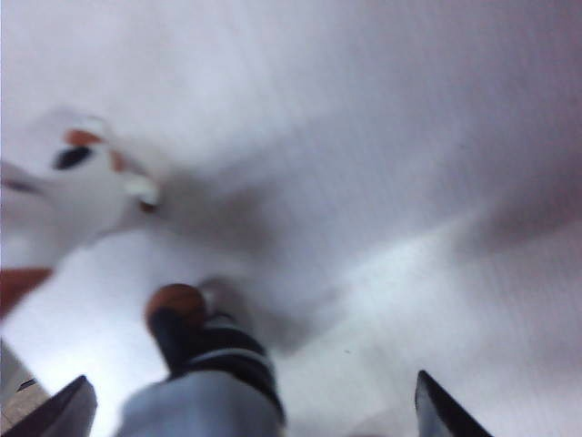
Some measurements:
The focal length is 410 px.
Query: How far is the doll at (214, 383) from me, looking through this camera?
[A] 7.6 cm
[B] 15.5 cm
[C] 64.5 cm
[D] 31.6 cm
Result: [A]
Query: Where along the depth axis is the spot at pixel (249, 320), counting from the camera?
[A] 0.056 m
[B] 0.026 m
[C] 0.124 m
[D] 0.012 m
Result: [C]
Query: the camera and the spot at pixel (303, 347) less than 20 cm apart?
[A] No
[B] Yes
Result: [B]
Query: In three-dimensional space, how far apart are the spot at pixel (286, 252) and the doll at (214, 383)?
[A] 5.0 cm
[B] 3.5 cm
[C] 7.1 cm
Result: [A]
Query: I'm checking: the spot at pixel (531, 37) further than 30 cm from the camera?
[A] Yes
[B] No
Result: [B]
